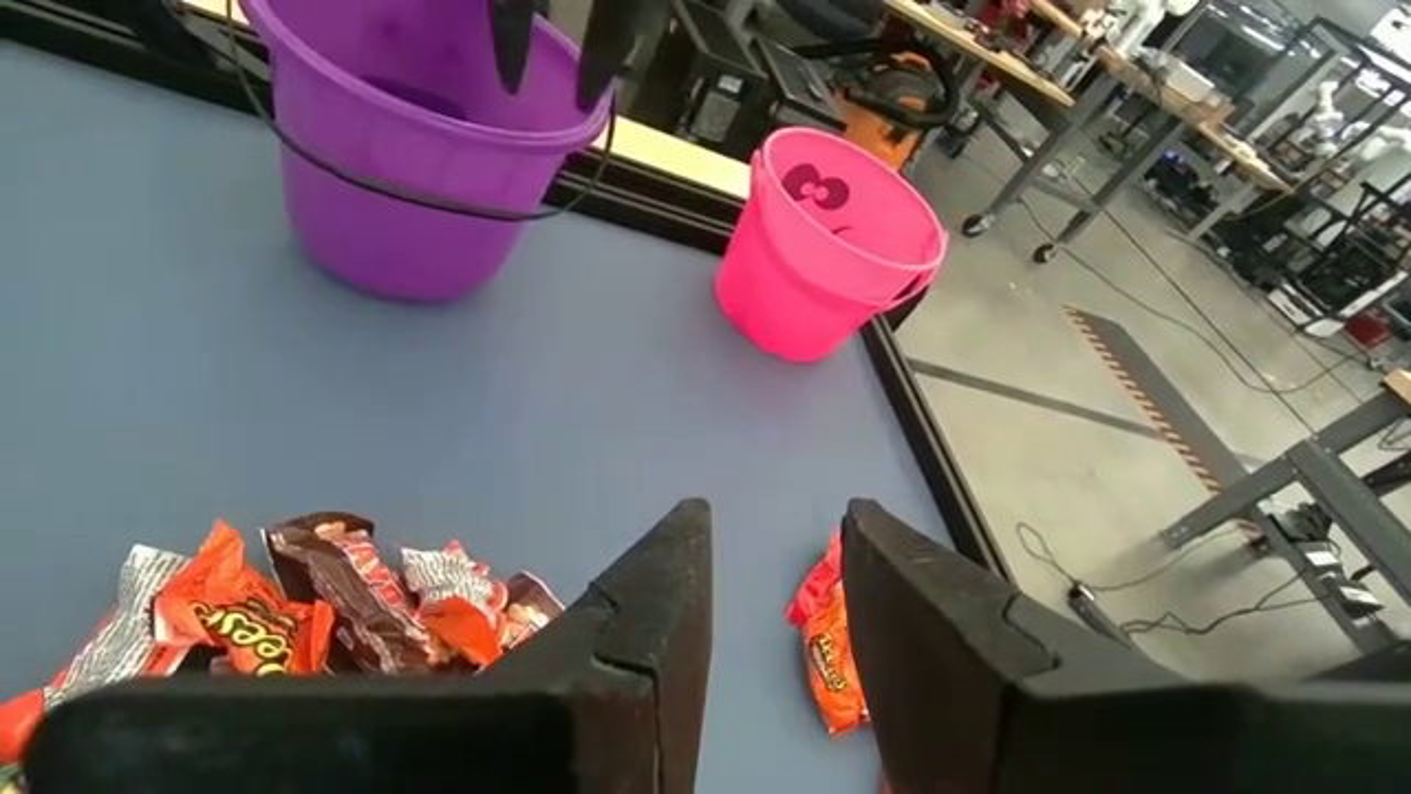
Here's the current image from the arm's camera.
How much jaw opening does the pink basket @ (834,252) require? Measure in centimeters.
About 11.8 centimeters.
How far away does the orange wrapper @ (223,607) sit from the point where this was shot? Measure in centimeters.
22.8 centimeters from the camera.
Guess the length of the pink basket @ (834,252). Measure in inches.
around 6.9 inches
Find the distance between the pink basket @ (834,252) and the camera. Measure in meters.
Looks like 0.446 meters.
